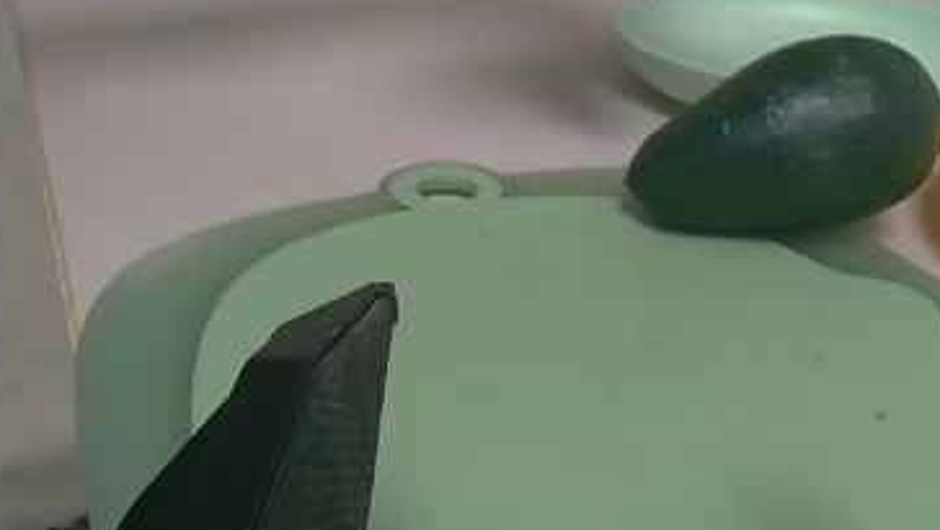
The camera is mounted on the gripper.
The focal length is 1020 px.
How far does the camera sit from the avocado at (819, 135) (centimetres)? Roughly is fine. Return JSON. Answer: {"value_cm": 28}
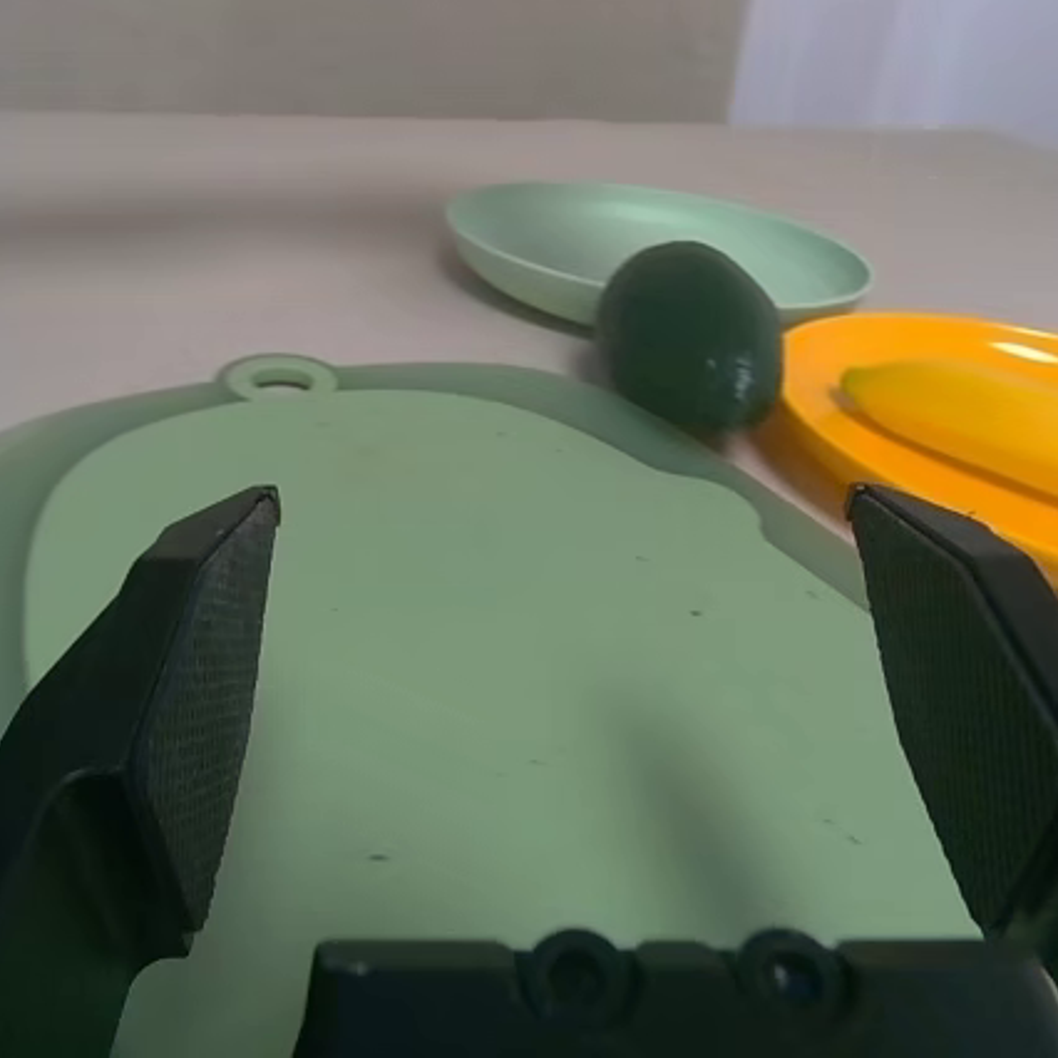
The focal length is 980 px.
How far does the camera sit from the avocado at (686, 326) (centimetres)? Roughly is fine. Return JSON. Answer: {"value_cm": 30}
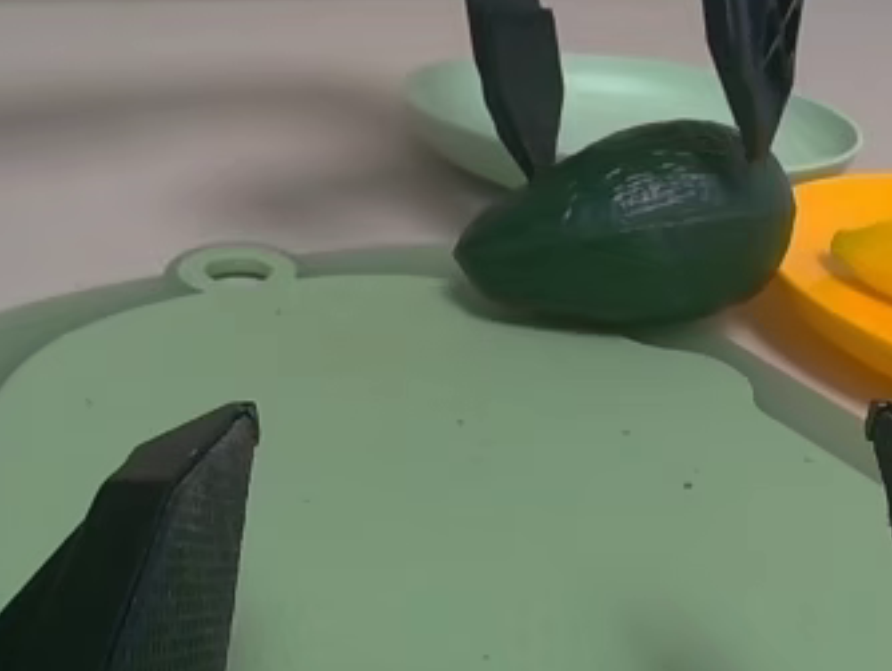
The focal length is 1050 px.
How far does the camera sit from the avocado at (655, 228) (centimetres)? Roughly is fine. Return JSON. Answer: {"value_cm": 27}
